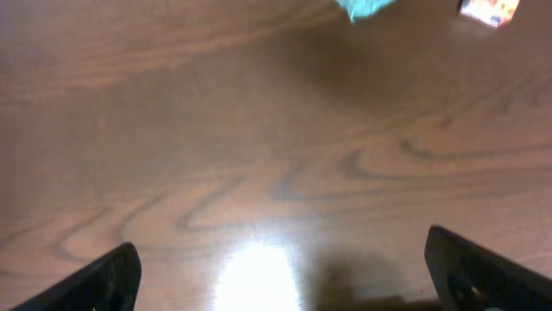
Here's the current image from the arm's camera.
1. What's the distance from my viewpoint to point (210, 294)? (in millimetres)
367 mm
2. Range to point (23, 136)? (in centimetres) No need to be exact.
42 cm
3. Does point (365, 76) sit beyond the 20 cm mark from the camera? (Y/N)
Y
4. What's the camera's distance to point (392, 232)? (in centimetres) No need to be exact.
35 cm
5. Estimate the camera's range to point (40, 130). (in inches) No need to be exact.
16 in
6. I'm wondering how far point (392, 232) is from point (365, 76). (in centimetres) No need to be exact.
20 cm
